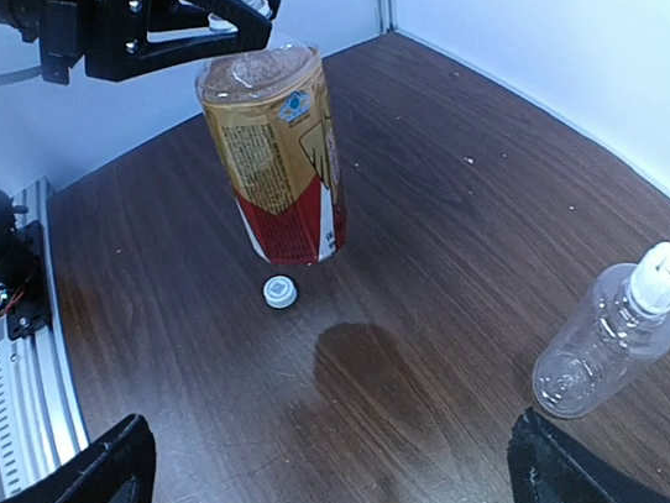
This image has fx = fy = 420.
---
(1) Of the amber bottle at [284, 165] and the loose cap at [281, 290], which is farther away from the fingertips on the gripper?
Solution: loose cap
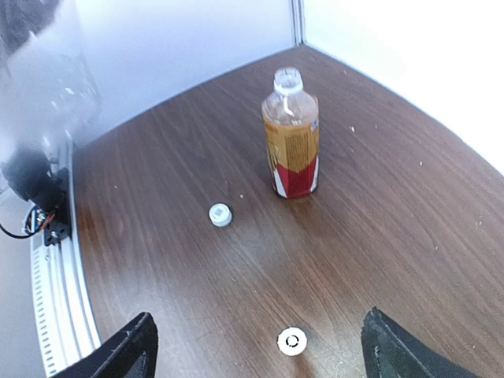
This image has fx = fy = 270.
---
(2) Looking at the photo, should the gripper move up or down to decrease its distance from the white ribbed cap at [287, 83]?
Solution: up
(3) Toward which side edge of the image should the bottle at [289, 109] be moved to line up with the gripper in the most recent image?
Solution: left
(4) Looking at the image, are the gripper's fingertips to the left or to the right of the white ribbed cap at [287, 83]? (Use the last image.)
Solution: left
